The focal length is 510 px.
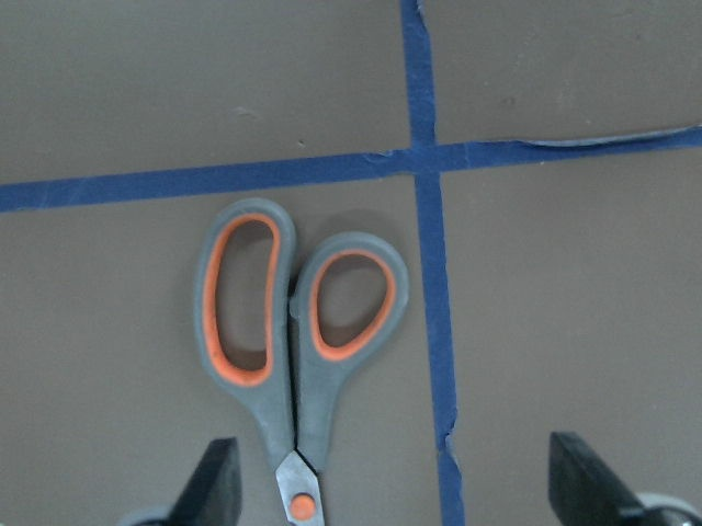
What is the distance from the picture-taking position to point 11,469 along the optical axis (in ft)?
0.654

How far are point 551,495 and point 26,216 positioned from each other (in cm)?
19.9

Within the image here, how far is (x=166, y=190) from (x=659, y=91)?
18.7 cm

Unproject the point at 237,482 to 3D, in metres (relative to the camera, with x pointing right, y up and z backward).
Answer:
(-0.032, -0.062, -0.144)

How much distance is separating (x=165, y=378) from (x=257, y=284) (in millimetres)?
52

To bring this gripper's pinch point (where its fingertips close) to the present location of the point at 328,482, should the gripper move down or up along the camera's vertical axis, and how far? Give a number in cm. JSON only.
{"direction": "down", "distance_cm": 3.1}

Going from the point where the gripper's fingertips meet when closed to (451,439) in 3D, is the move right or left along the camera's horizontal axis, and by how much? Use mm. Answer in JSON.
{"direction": "right", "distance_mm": 28}

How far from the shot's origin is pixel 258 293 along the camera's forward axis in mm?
194

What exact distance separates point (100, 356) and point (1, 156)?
0.266 ft

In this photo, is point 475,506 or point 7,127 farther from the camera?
point 475,506

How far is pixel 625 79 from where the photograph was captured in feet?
0.619

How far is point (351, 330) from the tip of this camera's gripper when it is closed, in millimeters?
51

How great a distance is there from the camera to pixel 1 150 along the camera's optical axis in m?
0.183

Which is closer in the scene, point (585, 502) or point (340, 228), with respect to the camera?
point (585, 502)

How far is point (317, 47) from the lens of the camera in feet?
0.599

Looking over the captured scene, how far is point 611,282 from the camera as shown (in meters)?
0.199

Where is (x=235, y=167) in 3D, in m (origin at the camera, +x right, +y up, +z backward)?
(-0.043, 0.036, -0.187)

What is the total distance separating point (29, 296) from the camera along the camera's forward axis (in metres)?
0.190

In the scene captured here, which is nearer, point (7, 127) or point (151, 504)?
point (7, 127)

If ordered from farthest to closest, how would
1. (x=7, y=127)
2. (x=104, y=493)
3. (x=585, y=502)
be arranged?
1. (x=104, y=493)
2. (x=7, y=127)
3. (x=585, y=502)

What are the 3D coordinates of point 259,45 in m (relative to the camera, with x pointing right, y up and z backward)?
(-0.033, 0.078, -0.181)

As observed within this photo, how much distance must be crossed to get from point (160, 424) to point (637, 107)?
21.9 cm

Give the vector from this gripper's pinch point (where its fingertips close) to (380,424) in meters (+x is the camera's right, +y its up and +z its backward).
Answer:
(-0.001, -0.006, -0.043)

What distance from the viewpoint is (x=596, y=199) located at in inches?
7.66

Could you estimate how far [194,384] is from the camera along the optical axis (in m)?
0.198

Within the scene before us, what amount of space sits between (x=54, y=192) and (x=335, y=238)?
10.4 cm

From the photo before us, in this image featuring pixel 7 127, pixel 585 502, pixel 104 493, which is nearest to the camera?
pixel 585 502
